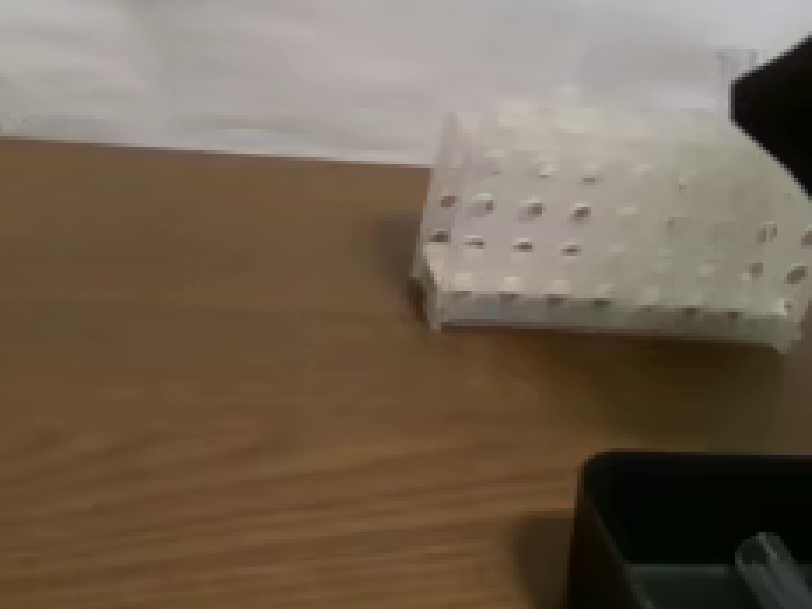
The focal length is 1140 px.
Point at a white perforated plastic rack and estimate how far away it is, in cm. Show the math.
Pixel: (621, 222)
Opposite edges: (618, 331), (631, 114)
Size in the image = sqrt((631 - 618)^2 + (331 - 114)^2) = 217 px
True size ≈ 9.7 cm
Distance = focal length * true size / size in the image = 1140 * 9.7 / 217 = 51.0 cm
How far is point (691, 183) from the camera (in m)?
0.48
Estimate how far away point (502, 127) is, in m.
0.47
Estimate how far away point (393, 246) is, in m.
0.58
